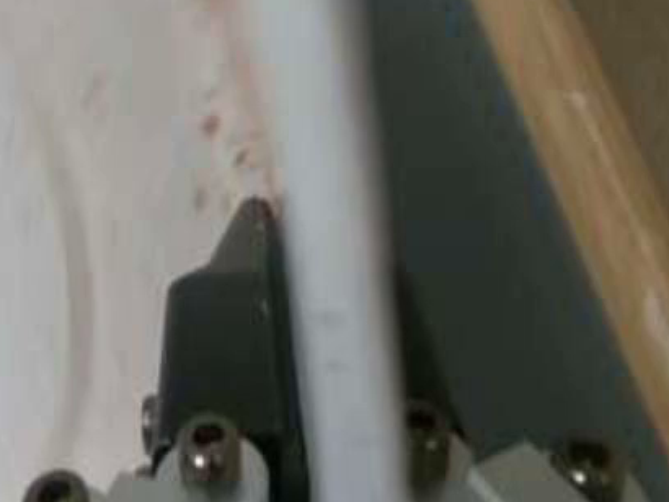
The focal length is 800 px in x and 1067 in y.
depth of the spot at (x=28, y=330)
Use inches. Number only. 6.9
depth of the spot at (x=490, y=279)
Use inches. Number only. 7.0
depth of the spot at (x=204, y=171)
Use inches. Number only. 6.6
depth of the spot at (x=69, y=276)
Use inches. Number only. 6.8
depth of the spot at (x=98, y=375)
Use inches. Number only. 6.8
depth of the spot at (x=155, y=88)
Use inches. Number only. 6.6
